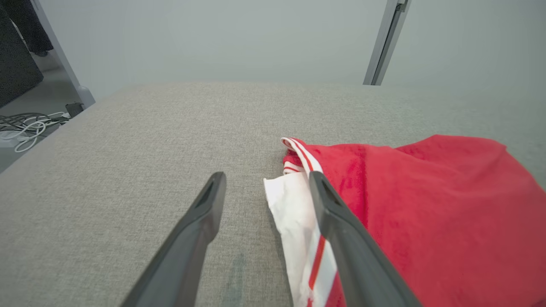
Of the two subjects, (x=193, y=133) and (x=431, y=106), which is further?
(x=431, y=106)

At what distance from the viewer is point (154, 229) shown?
0.163 m

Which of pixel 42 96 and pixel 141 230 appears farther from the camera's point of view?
pixel 42 96

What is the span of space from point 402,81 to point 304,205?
29.68 inches

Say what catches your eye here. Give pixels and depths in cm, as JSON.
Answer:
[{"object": "garment", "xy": [427, 204], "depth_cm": 13.7}]

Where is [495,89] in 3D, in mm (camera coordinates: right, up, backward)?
(770, 259, -685)

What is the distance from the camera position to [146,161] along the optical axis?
0.714ft

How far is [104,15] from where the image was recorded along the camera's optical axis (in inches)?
22.13

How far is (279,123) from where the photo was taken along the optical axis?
0.898ft

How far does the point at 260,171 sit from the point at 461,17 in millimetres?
782

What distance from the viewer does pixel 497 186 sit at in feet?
0.473

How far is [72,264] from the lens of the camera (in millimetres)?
144

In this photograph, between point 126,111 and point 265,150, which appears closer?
point 265,150

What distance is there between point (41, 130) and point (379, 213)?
1371 millimetres

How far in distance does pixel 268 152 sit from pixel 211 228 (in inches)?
5.97

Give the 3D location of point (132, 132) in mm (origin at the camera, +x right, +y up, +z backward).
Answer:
(-179, 40, -261)

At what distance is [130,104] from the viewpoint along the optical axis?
32.9cm

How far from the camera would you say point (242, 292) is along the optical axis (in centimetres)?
13.5
